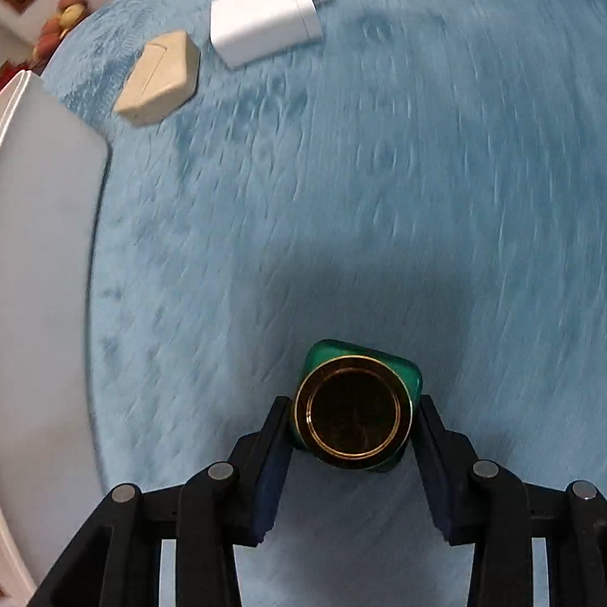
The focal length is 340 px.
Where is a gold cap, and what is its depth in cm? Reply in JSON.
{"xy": [354, 407], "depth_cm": 9.7}
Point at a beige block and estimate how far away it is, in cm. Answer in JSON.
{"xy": [159, 76], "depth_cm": 13.1}
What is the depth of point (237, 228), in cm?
14.0
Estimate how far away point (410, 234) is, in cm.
13.0
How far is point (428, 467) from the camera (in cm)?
8.5
